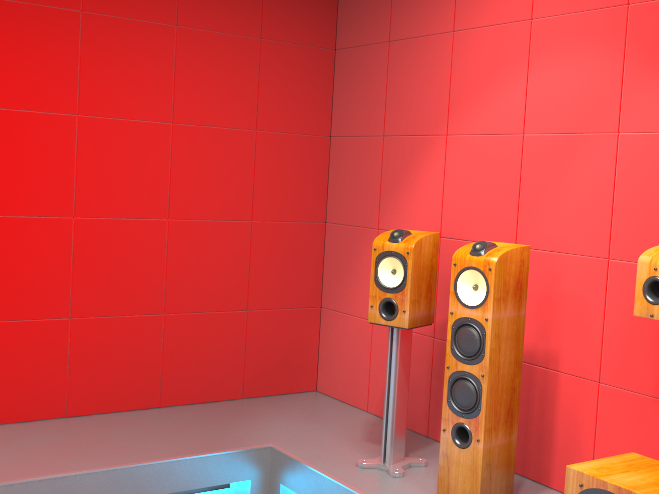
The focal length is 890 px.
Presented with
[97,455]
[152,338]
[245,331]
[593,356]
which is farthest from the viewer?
[245,331]

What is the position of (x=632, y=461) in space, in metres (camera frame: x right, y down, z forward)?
(1.03, 0.73, 3.03)

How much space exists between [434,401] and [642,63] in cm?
189

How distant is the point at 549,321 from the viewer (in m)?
3.80

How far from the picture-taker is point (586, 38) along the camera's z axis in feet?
11.9

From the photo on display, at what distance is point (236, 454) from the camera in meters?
4.05

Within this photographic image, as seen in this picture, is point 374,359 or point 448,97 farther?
point 374,359

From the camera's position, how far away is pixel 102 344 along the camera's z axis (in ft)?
14.7

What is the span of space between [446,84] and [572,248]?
1.11m

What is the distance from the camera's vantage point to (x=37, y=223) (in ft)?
13.9

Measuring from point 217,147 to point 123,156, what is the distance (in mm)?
532

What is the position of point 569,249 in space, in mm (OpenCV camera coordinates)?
(999, 10, 3710)

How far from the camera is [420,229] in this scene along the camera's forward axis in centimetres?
449

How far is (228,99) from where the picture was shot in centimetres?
475

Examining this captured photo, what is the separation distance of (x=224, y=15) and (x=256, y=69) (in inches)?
13.2

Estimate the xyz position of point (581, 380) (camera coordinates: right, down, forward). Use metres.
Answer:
(1.03, 0.55, 3.66)

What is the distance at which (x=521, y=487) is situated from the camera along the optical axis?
12.4 ft

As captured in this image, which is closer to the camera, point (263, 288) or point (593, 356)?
point (593, 356)

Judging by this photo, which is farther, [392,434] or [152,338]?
[152,338]

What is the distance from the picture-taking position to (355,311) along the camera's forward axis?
4942 mm

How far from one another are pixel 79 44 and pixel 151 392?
1809 millimetres

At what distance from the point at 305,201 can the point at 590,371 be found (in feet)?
6.70

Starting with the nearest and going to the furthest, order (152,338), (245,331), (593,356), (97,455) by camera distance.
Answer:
1. (593,356)
2. (97,455)
3. (152,338)
4. (245,331)
